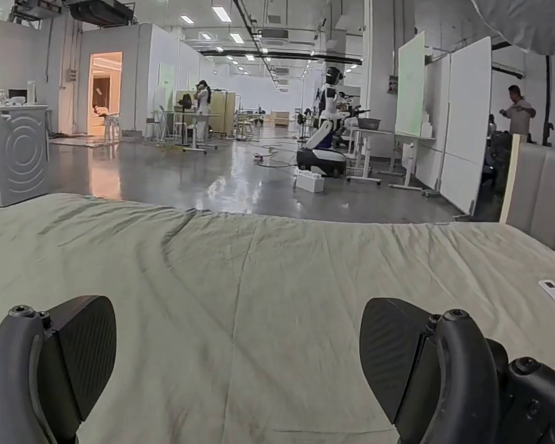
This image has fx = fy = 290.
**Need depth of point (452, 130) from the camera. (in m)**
2.96 m

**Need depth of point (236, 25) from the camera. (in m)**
6.63 m

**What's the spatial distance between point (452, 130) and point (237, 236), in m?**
3.21 m

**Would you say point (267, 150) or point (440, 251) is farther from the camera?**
point (267, 150)

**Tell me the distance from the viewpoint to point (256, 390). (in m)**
0.37 m

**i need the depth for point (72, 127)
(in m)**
6.02 m

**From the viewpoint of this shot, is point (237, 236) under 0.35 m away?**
no

